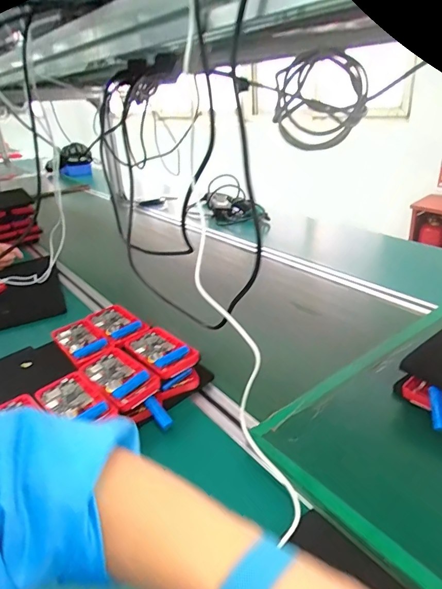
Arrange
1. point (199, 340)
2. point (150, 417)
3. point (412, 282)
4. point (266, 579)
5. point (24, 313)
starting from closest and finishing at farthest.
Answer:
point (266, 579) < point (150, 417) < point (199, 340) < point (24, 313) < point (412, 282)

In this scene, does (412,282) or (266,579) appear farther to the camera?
(412,282)

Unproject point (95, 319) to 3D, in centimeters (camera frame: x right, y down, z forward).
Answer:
(-21.5, 4.4, 69.7)

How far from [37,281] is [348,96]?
739 millimetres

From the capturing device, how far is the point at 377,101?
2221 millimetres

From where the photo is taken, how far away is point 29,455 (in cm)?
23.3

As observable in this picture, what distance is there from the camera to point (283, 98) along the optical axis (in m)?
0.632

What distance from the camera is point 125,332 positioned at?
643mm

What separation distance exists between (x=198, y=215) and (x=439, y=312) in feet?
3.379

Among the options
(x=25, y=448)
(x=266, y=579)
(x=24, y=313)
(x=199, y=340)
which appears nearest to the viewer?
(x=266, y=579)

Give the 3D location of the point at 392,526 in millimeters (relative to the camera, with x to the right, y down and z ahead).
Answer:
(178, 241, 422)

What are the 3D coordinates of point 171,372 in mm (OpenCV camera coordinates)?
(-66, 104, 543)

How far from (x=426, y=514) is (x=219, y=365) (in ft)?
1.349

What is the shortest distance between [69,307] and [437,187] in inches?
80.61

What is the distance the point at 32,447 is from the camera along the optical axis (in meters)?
0.237

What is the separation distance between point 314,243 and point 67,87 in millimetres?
1949

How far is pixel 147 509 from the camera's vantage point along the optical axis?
225mm

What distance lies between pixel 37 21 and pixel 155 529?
2.558 ft

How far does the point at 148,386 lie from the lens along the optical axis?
1.701 ft

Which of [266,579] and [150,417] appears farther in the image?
[150,417]

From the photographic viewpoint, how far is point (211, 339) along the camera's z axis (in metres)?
0.737

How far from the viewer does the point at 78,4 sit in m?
0.631

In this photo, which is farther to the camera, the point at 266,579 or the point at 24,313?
the point at 24,313
